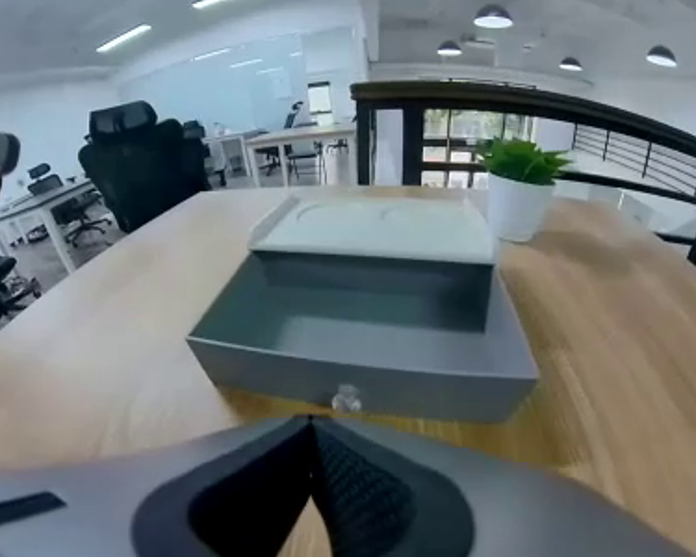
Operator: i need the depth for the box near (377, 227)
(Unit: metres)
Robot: 0.302m
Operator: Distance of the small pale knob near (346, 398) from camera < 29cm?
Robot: Yes
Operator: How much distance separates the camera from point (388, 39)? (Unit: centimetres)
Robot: 490.5cm
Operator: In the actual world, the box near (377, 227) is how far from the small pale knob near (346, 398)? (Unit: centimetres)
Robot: 18.2cm
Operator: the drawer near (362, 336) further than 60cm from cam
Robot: No
